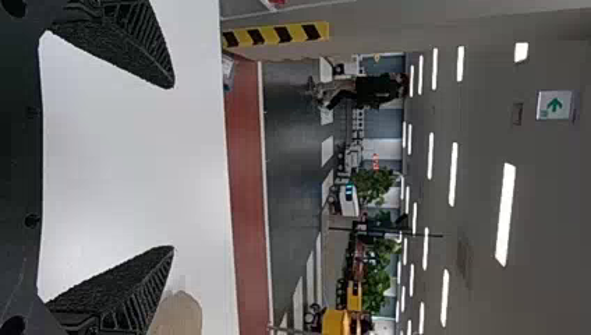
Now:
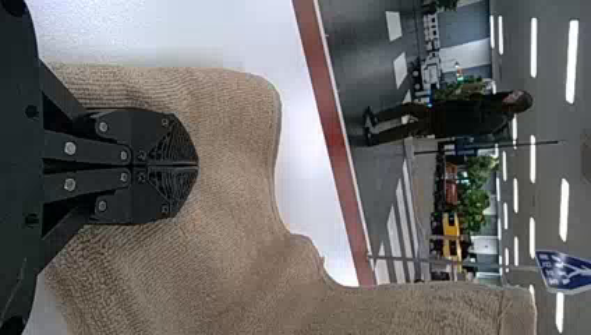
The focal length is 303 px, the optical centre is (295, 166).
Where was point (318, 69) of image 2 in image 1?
[252, 140]
